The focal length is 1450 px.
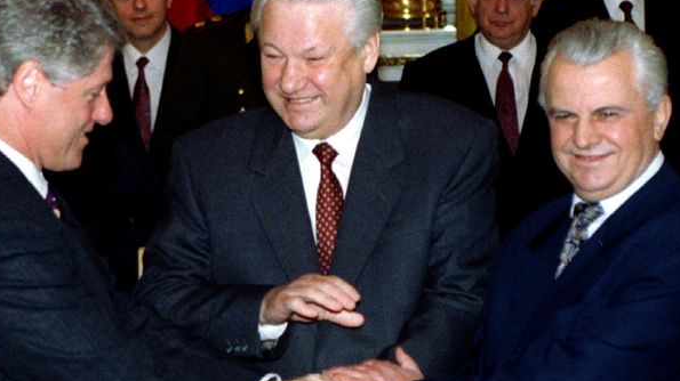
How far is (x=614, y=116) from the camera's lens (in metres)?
3.18

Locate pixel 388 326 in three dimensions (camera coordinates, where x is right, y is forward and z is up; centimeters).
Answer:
(11, 338, -32)

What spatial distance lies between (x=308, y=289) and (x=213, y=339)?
337 millimetres

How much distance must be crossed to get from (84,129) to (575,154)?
1077 millimetres

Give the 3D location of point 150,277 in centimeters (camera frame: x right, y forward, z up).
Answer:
(-46, 350, -21)

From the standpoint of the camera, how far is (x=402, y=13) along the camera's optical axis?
7.08 m

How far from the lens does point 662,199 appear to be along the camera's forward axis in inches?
122

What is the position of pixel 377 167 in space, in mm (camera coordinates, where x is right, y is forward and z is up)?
(89, 3431, 55)

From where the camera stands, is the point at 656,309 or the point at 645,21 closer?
the point at 656,309

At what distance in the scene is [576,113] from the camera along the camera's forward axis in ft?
10.6

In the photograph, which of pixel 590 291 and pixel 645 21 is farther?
pixel 645 21

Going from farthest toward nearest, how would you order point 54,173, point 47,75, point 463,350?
1. point 54,173
2. point 463,350
3. point 47,75

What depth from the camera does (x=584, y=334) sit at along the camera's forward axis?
2980 mm

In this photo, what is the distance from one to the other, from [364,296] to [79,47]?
35.8 inches

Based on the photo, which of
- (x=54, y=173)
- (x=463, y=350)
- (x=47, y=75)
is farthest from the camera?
(x=54, y=173)

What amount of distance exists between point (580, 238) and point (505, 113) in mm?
2758

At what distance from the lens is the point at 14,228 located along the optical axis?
9.07 ft

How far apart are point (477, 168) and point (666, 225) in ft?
1.88

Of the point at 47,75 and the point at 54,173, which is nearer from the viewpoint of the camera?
the point at 47,75

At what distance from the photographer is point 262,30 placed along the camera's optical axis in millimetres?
3392

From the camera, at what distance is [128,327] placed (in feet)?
10.6

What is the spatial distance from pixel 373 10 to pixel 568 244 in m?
0.71

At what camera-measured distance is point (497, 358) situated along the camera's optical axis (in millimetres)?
3334
